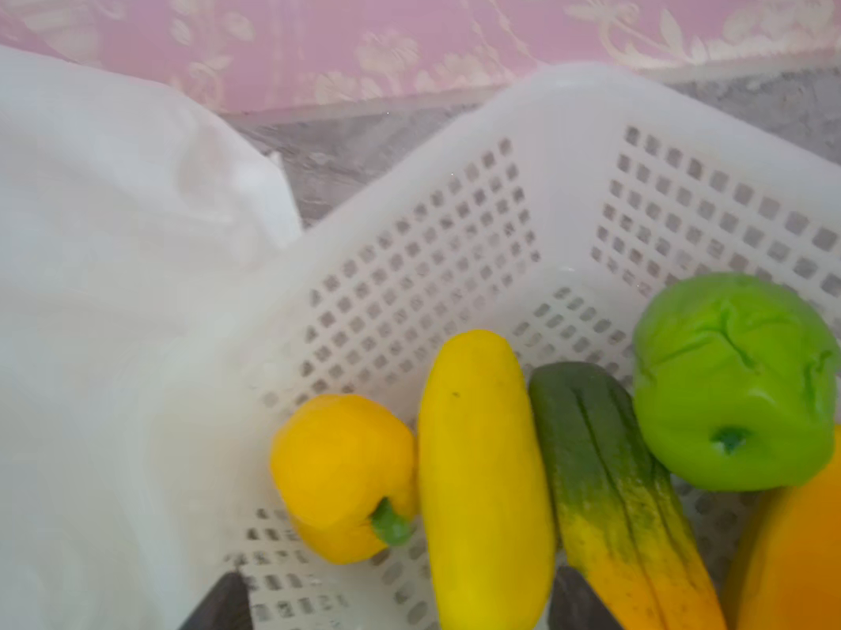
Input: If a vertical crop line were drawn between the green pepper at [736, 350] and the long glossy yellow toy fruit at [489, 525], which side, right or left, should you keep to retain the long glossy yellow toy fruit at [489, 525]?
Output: left
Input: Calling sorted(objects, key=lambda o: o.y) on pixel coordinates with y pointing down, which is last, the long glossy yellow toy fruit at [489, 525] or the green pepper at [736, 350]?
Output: the long glossy yellow toy fruit
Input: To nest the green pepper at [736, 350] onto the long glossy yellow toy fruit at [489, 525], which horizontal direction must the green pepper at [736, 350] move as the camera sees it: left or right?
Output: left
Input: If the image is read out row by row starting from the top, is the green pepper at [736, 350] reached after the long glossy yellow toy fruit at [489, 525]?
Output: no
